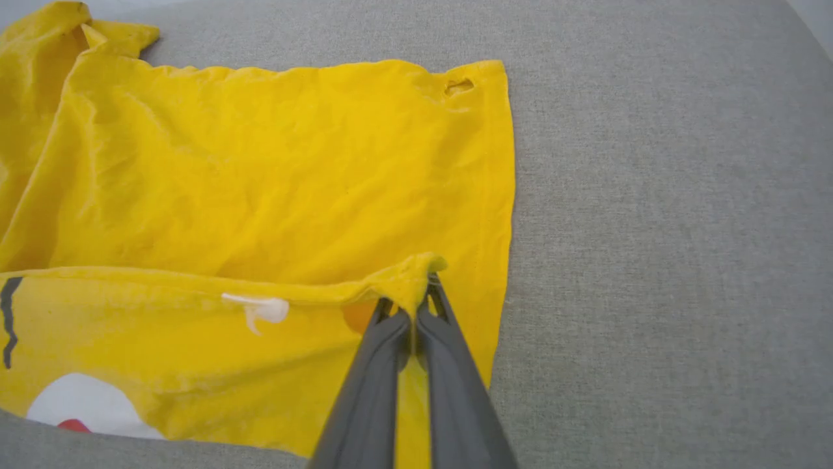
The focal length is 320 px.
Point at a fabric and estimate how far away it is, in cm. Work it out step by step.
Position in the image: (232, 200)
Endpoints: (222, 442), (263, 69)
Span in the image = √((263 − 222)² + (442 − 69)²) = 375 px
Actual span ≈ 23.6 cm
Depth = focal length × actual span / span in the image = 320 × 23.6 / 375 = 20.1 cm
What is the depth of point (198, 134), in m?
0.217
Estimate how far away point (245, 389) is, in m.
0.136
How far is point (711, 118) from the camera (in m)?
0.195
